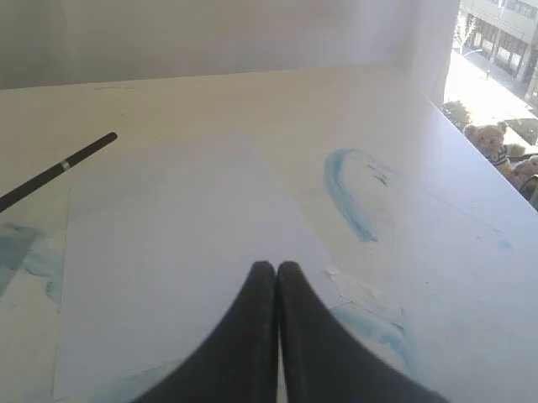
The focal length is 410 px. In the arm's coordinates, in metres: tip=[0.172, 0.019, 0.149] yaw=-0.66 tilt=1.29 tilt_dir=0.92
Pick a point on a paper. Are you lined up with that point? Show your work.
Paper: at (171, 226)
Where the gripper would land, going straight down: below the picture
Offset right in the picture ≈ -0.090 m
Offset up in the picture ≈ 0.205 m
Picture right, in the arm's axes = (cos(yaw), sin(yaw)) = (cos(-0.66), sin(-0.66)) = (0.790, -0.613)
Picture up, in the arm's axes = (-sin(yaw), cos(yaw)) = (0.613, 0.790)
Move = offset right × picture right + offset up × picture up = -0.090 × (0.790, -0.613) + 0.205 × (0.613, 0.790) = (0.055, 0.217) m
Goal = tip + move = (0.172, 0.019) + (0.055, 0.217) = (0.227, 0.236) m
Length of the move = √(0.055² + 0.217²) = 0.224 m
Lined up (within 0.02 m)? 0.224 ≥ 0.02, so no
